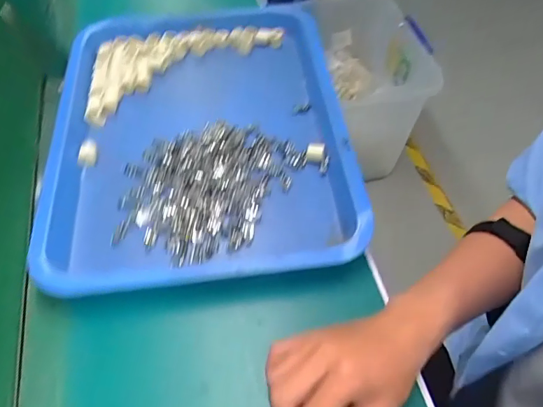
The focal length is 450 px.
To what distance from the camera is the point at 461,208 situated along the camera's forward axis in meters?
1.367

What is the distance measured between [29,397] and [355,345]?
294 mm

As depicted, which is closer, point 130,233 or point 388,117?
point 130,233

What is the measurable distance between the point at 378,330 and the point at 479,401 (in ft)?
0.497

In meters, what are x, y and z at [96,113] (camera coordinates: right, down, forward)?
(-0.223, -0.115, 0.566)

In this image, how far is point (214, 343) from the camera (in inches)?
17.08

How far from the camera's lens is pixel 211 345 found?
17.07 inches

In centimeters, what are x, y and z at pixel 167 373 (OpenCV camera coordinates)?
(-9.9, 16.2, 42.4)

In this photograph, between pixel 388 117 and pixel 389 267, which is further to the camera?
pixel 389 267

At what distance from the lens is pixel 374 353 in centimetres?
35.2

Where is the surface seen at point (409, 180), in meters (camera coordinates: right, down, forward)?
(0.490, -0.083, 1.589)

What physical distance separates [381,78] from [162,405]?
1350 mm

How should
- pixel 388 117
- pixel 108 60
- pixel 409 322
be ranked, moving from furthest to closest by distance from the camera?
pixel 388 117 > pixel 108 60 > pixel 409 322

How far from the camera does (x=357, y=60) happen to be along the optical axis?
1.508m

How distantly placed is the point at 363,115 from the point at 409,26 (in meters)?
0.329

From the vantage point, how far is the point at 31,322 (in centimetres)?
43.0

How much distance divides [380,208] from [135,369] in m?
1.371

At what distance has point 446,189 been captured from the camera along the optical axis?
4.514 ft

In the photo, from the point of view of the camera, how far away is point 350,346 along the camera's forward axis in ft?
1.156

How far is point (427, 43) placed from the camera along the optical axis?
116.3 centimetres

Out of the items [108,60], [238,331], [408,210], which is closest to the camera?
[238,331]

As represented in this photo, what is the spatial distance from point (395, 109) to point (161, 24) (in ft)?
2.483

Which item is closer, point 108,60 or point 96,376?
point 96,376
